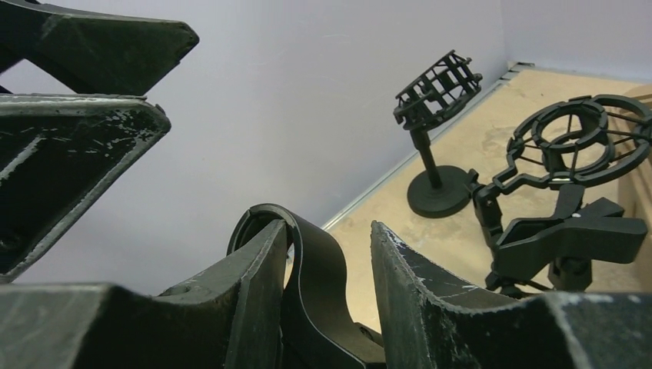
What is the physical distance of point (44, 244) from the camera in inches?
4.65

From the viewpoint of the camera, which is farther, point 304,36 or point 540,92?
point 540,92

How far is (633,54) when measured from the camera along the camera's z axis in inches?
21.61

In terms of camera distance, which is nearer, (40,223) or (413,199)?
(40,223)

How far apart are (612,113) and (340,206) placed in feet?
1.649

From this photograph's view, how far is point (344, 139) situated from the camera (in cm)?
64.4

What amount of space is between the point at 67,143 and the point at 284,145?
19.27 inches

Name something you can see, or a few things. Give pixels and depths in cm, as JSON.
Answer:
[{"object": "curved black clip", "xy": [319, 307], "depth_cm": 12.6}]

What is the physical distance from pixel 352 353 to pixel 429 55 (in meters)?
0.657

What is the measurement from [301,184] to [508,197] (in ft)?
1.160

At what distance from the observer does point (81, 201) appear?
118 millimetres

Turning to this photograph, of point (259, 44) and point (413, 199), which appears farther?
point (413, 199)

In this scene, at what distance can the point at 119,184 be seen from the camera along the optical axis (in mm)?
496

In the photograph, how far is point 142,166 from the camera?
500 millimetres

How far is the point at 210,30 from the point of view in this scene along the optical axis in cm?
46.9

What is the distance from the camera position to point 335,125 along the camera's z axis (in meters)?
0.623

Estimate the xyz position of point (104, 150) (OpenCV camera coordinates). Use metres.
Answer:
(-0.077, -0.013, 0.111)

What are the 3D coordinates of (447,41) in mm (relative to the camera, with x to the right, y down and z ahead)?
(232, -295, 665)
